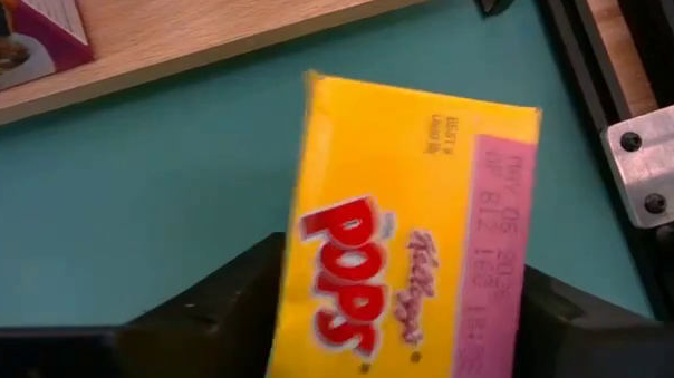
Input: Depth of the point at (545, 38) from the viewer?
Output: 0.20m.
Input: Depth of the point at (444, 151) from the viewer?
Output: 0.07m.
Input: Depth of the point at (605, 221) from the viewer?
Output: 0.19m.
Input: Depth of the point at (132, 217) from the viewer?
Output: 0.19m.
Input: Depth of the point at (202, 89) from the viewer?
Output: 0.19m.
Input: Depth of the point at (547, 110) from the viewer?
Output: 0.20m.
